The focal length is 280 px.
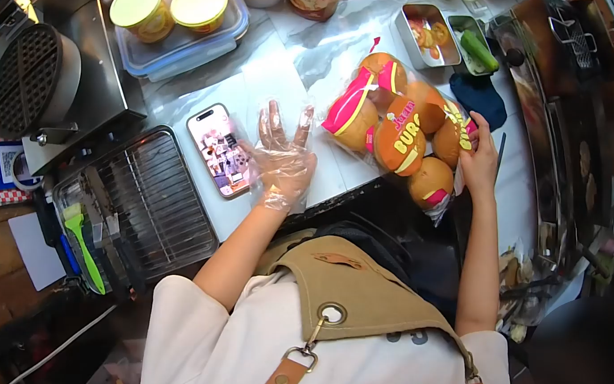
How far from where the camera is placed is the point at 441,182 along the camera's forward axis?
0.447 m

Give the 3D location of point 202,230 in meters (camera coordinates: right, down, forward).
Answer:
(-0.181, 0.068, 0.455)

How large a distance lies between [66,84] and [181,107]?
21.1 centimetres

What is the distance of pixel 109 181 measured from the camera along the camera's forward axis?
0.439 m

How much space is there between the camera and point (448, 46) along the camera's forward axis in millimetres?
454

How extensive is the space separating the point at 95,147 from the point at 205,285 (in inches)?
12.04

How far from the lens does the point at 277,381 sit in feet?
0.542

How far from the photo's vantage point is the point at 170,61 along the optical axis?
13.86 inches

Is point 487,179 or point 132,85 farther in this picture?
point 132,85

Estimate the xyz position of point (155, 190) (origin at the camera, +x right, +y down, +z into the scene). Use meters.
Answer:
(-0.267, -0.004, 0.436)

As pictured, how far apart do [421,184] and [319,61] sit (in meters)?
0.279

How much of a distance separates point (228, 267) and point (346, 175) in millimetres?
253

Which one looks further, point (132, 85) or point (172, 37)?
point (132, 85)

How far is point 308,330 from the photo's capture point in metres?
0.204

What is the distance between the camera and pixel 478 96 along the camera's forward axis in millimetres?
498

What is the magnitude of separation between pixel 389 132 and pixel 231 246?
295mm

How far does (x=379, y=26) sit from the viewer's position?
1.530 feet

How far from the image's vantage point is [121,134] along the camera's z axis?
14.72 inches

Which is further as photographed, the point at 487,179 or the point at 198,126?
the point at 198,126

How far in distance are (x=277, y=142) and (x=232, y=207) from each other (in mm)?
153

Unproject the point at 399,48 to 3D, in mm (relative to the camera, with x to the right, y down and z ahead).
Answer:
(194, -280, 475)
